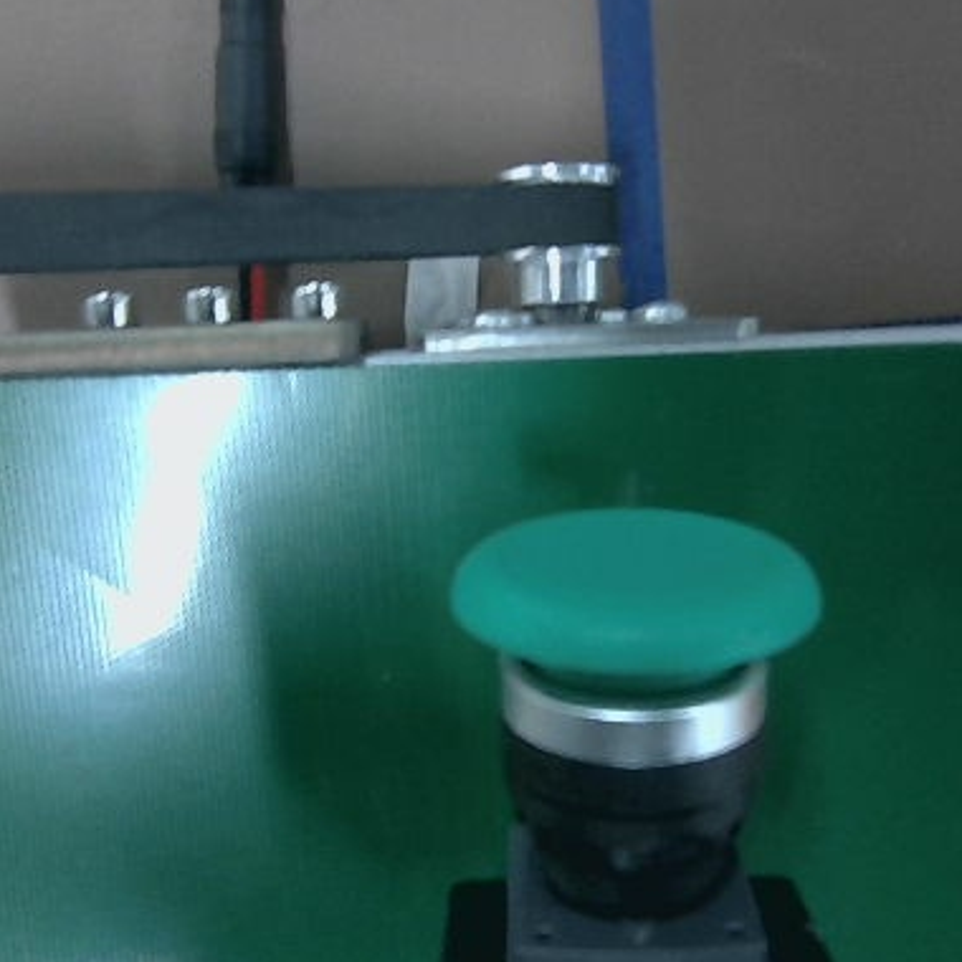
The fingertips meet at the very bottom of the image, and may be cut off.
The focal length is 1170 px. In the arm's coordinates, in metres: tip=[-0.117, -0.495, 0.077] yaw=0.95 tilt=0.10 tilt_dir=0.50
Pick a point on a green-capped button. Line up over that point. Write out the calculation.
Green-capped button: pixel (641, 601)
Spot straight below the gripper: (619, 952)
Error right in the image ≈ -0.001 m
Error up in the image ≈ 0.055 m
Image right, in the arm's axes = (cos(yaw), sin(yaw)) = (cos(0.95), sin(0.95)) = (0.582, 0.813)
Image up, in the arm's axes = (-sin(yaw), cos(yaw)) = (-0.813, 0.582)
Move = error right × image right + error up × image up = -0.001 × (0.582, 0.813) + 0.055 × (-0.813, 0.582) = (-0.045, 0.031) m
New position = tip + move = (-0.117, -0.495) + (-0.045, 0.031) = (-0.162, -0.464) m
Length of the move = √((-0.045)² + 0.031²) = 0.055 m
Lined up before moving (within 0.02 m)? 0.055 ≥ 0.02, so no
